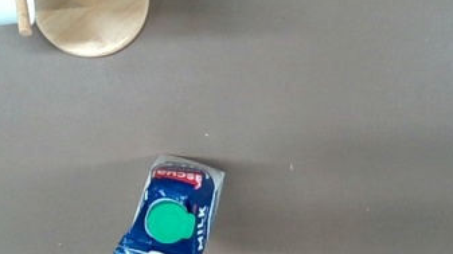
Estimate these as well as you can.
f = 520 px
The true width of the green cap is 3.5 centimetres.
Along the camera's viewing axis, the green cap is 38.6 centimetres out.
